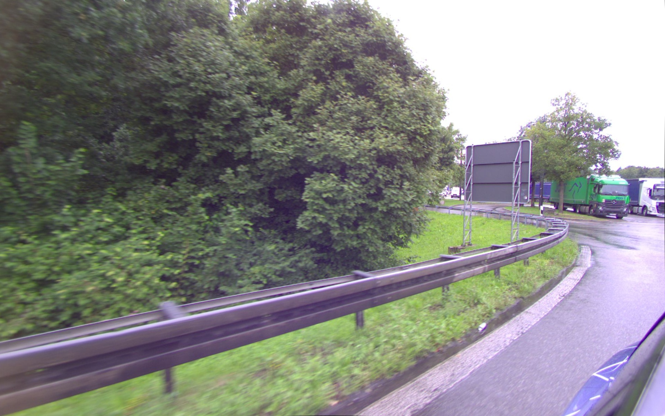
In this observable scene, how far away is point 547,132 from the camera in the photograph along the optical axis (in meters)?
30.6

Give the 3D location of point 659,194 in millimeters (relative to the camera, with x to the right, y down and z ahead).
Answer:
(34242, -949, 35543)

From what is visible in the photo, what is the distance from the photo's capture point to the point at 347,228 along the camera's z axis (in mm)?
7410

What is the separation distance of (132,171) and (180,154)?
1349 millimetres

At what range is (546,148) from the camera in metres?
33.0

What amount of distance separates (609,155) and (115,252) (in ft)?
129

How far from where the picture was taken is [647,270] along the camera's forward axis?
7.73m

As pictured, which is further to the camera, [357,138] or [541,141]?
[541,141]

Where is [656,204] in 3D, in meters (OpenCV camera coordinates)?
(34.09, 0.02, 35.69)

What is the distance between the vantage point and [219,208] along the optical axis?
26.0 feet

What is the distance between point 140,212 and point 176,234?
133 cm

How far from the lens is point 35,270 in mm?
4987

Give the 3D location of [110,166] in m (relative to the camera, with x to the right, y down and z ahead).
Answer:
(-5.12, -0.85, 8.09)

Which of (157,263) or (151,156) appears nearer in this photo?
(157,263)

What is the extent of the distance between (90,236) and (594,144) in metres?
35.9

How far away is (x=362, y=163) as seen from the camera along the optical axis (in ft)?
22.0

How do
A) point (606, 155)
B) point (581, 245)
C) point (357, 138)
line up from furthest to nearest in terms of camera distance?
1. point (606, 155)
2. point (581, 245)
3. point (357, 138)

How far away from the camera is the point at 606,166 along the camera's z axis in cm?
3064

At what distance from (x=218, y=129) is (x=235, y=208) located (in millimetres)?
2593

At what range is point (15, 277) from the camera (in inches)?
192

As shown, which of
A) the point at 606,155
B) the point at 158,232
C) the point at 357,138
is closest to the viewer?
the point at 158,232

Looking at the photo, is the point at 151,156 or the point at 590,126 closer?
the point at 151,156

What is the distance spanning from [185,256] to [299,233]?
10.1ft
